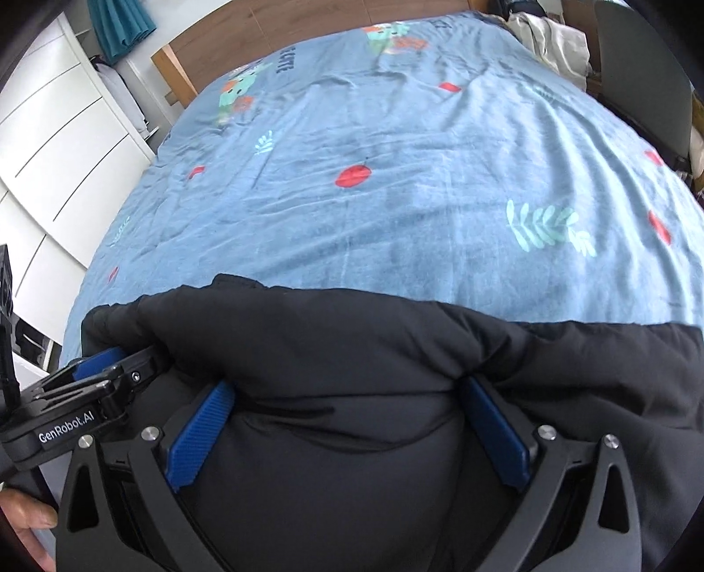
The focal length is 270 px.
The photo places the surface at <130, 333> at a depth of 119 mm.
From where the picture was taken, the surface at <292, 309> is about 108 mm away.
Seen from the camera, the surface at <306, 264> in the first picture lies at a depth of 233 mm.
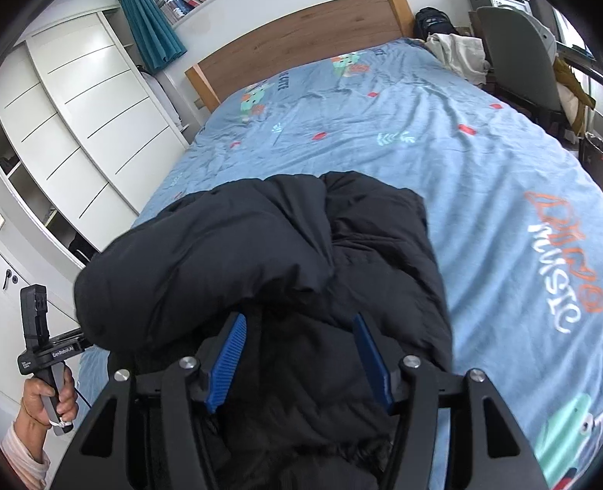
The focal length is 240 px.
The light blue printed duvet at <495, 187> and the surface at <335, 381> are 332 mm apart.
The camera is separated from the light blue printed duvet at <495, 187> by 249 mm.
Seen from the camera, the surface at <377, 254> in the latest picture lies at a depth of 184 mm.
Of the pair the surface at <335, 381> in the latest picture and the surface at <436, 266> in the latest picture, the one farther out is the surface at <436, 266> in the latest picture.
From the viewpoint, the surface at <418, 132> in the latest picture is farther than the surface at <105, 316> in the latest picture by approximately 301 mm.
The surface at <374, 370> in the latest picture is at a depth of 78 mm.
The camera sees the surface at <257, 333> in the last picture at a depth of 174 mm.
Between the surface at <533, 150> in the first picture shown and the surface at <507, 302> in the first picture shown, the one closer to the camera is the surface at <507, 302> in the first picture shown.
